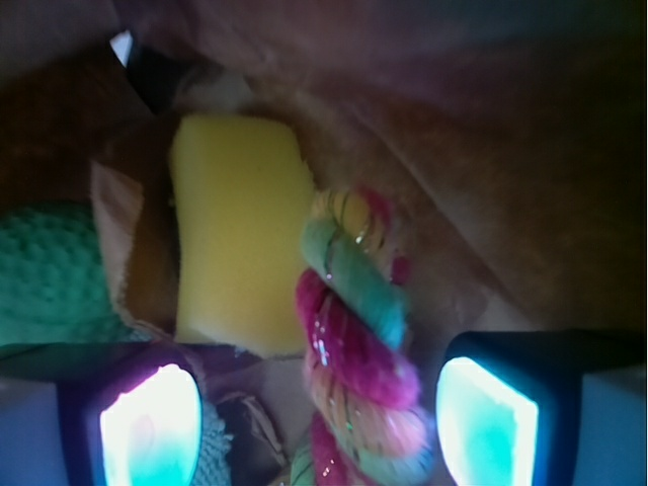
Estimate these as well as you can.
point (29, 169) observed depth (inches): 4.0
